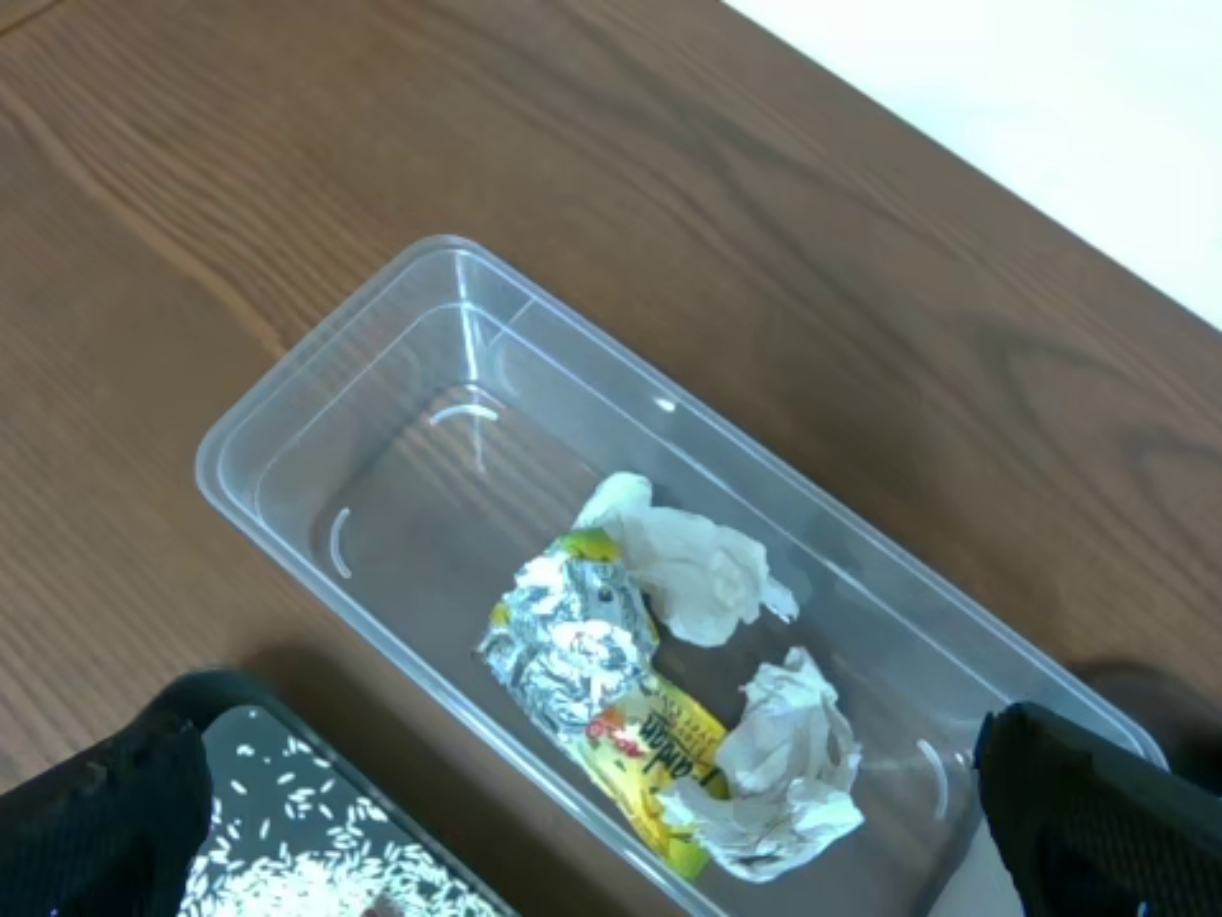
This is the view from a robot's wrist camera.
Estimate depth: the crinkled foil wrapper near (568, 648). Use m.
Somewhere near 0.315 m.

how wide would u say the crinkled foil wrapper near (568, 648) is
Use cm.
Maybe 6.5 cm.

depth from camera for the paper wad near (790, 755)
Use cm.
It's 31.7 cm away.

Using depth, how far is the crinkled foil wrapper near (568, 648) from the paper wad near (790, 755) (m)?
Estimated: 0.095 m.

